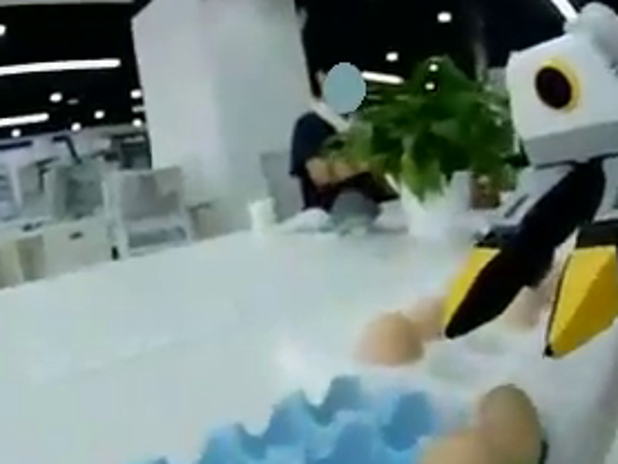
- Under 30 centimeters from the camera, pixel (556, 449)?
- yes
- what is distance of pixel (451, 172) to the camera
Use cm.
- about 83.0 centimeters
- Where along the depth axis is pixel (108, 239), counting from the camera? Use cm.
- about 268.7 centimeters
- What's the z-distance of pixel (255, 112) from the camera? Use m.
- about 3.613 meters
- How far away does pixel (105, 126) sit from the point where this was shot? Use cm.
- about 565.7 centimeters
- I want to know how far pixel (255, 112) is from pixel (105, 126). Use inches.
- about 119.0 inches
